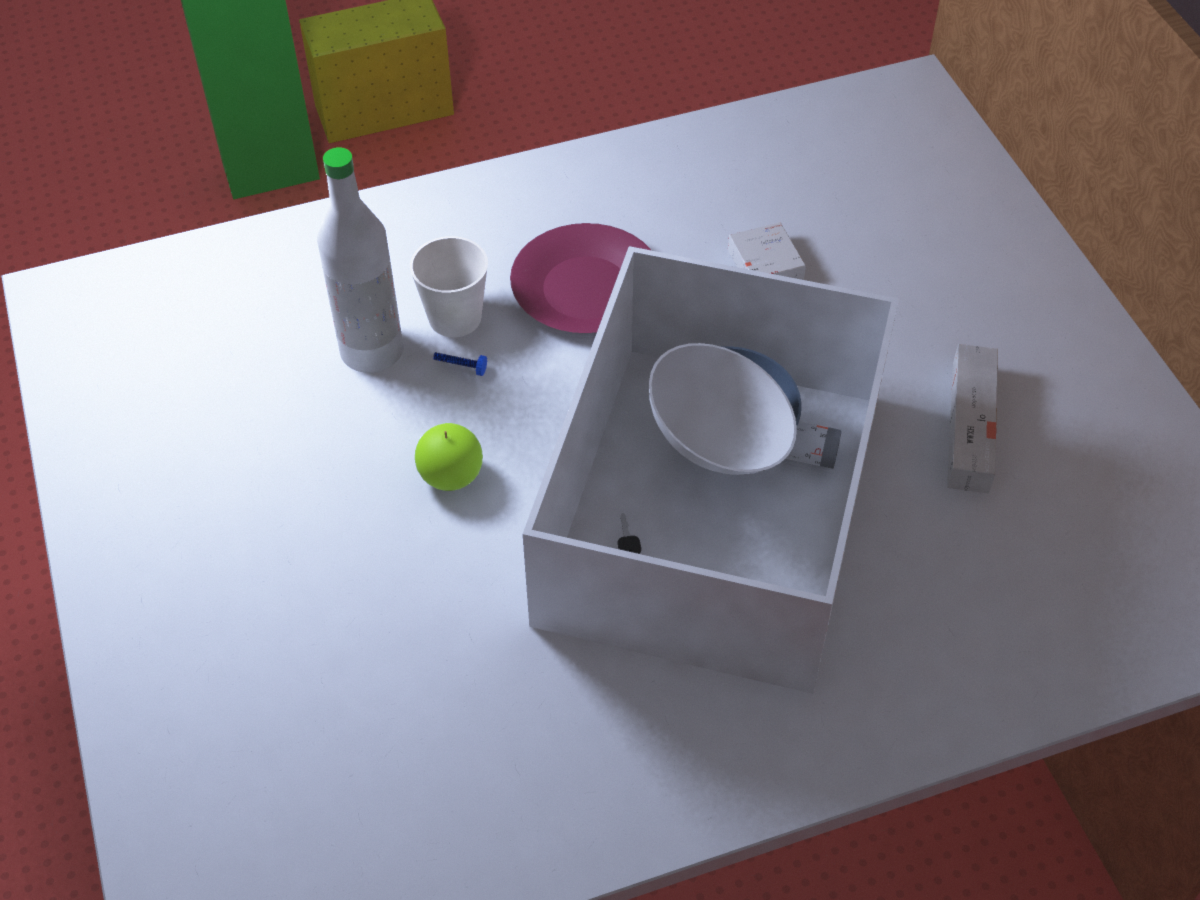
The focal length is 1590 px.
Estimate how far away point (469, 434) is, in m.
1.73
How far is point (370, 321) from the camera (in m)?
1.80
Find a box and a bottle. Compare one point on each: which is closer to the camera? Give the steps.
Box: pixel (766, 251), depth: about 194.5 cm
Bottle: pixel (358, 273), depth: about 173.4 cm
Comparison: 173.4 < 194.5
Answer: bottle
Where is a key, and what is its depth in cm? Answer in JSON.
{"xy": [628, 539], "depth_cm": 171.1}
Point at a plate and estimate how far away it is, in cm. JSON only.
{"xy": [571, 274], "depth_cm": 195.6}
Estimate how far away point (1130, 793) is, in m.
2.25
